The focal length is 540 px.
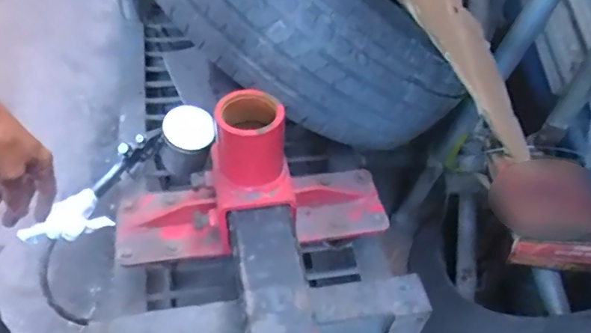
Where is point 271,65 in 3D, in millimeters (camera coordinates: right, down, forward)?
(-33, -142, 757)

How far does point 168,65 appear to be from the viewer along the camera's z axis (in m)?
1.08

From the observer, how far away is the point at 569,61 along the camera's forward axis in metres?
1.27

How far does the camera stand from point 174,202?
0.77m

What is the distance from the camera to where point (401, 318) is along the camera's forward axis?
68.4 centimetres

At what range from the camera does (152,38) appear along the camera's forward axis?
3.956 feet

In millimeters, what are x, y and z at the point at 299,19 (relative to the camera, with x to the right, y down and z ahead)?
(6, -198, 721)

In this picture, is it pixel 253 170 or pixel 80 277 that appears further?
pixel 80 277

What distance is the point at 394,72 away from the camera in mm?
785

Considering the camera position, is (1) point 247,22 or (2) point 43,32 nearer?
(1) point 247,22

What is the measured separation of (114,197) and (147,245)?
240 mm

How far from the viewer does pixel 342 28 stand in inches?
28.88

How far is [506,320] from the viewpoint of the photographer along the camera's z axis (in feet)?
3.27

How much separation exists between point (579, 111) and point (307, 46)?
2.253 feet

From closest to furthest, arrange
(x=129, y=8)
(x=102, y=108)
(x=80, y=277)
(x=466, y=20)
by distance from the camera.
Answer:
(x=466, y=20), (x=129, y=8), (x=80, y=277), (x=102, y=108)

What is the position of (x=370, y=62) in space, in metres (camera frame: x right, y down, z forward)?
(0.107, -0.147, 0.763)

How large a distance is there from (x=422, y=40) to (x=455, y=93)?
183mm

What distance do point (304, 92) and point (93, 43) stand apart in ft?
4.41

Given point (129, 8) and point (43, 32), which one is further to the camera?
point (43, 32)

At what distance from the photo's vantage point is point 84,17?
1.99 metres

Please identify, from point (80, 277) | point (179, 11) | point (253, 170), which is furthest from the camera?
point (80, 277)

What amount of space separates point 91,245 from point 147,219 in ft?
2.43

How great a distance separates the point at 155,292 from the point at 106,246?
652mm
